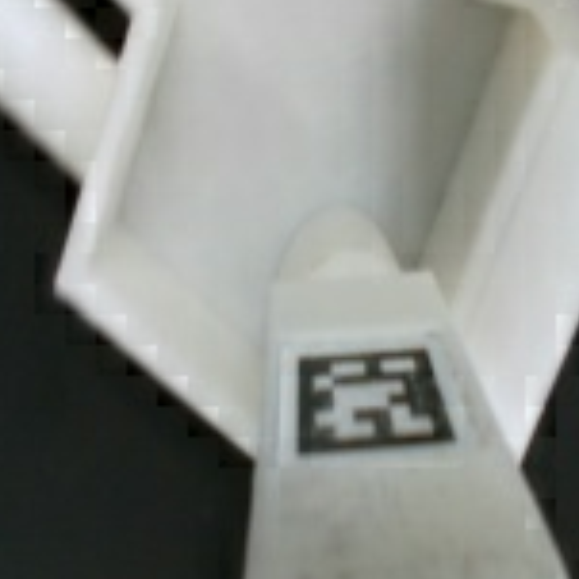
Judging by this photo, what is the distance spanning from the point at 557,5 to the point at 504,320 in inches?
1.45

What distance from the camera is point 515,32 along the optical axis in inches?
5.25

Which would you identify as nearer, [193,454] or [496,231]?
[496,231]

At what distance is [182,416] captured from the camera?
5.89 inches

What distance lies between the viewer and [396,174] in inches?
5.63

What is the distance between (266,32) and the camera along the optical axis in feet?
0.45

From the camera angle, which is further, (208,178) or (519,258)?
(208,178)

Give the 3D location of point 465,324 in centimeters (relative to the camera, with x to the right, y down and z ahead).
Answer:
(3.6, 0.4, 12.2)

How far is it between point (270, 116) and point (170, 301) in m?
0.03

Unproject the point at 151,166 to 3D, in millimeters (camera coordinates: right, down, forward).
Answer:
(-31, -15, 140)

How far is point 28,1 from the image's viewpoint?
120 mm

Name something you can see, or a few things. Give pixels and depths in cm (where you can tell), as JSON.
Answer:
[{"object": "tagged bar", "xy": [381, 550]}, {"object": "wider angular white panel", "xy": [297, 109], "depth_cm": 14.0}]

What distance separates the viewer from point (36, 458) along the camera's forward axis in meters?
0.15

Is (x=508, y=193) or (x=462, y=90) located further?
(x=462, y=90)

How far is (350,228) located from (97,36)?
0.06 m

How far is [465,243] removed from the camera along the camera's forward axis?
0.411ft

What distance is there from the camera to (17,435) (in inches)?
5.85
